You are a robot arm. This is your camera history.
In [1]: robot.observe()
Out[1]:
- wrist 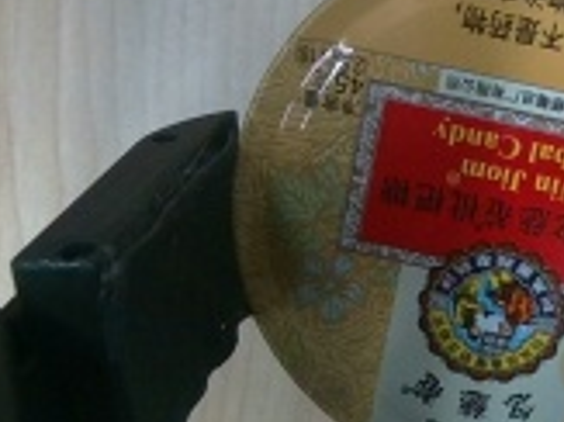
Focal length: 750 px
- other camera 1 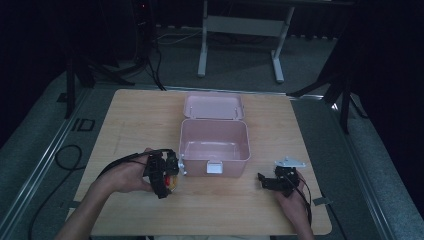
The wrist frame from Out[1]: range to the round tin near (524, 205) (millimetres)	83
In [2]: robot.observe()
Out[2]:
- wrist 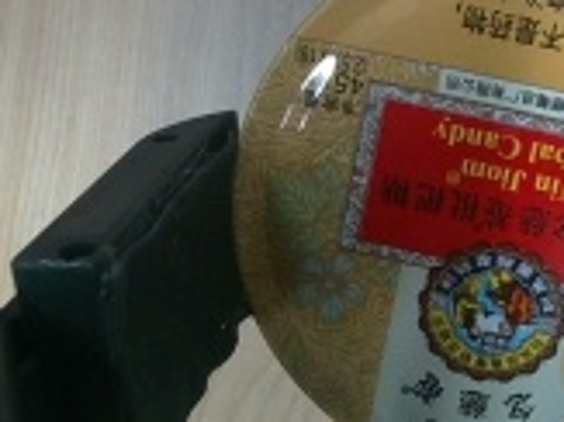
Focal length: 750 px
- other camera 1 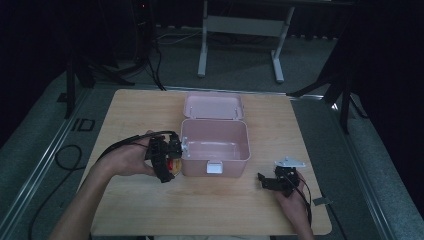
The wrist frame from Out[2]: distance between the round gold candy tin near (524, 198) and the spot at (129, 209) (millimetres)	42
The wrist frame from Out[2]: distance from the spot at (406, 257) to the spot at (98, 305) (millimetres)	35
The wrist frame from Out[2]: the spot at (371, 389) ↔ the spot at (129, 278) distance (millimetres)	37
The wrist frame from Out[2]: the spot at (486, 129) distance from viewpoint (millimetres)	81
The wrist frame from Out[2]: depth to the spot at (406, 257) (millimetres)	88
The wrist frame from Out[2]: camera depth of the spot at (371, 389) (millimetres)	94
